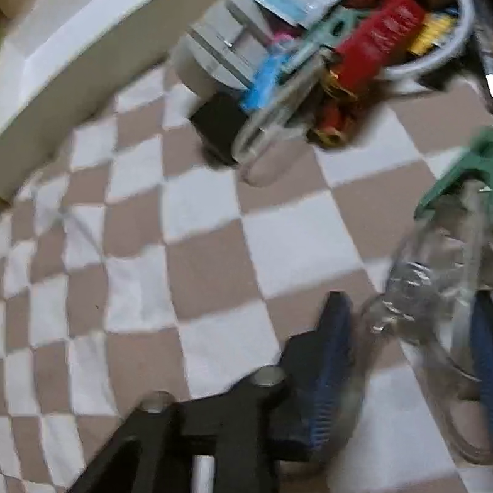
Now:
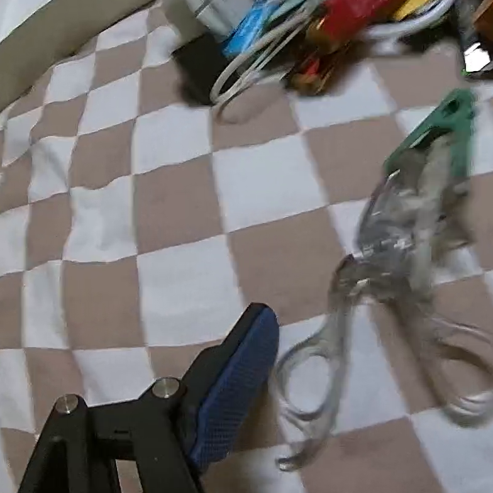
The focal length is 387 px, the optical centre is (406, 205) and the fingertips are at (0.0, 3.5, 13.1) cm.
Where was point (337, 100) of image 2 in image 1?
[362, 151]
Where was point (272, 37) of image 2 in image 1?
[290, 90]
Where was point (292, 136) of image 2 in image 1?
[321, 193]
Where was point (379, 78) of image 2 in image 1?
[402, 121]
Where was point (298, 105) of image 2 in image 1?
[324, 159]
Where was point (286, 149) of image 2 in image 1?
[315, 207]
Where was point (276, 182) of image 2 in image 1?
[309, 242]
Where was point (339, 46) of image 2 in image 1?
[358, 93]
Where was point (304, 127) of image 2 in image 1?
[331, 183]
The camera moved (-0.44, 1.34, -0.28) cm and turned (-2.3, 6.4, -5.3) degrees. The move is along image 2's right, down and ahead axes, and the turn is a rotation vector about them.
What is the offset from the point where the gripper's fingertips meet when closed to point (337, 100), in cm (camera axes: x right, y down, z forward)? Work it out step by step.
Same point in image 1: (362, 151)
Lens distortion: too large to triangulate
Estimated depth ≈ 16.4 cm
Right of the camera ≈ -3.0 cm
Down from the camera ≈ -4.6 cm
From the fingertips = (right, down, depth) - fingertips = (-3.0, -4.6, 16.4) - (0.0, 3.5, 13.1) = (-3.0, -8.1, 3.3) cm
Would closing now pinch that exact spot? no
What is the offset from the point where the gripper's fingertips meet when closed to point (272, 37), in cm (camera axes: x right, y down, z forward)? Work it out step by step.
Same point in image 1: (290, 90)
Lens distortion: too large to triangulate
Estimated depth ≈ 14.9 cm
Right of the camera ≈ -5.8 cm
Down from the camera ≈ -7.3 cm
From the fingertips = (right, down, depth) - fingertips = (-5.8, -7.3, 14.9) - (0.0, 3.5, 13.1) = (-5.8, -10.8, 1.8) cm
Would closing now pinch that exact spot? no
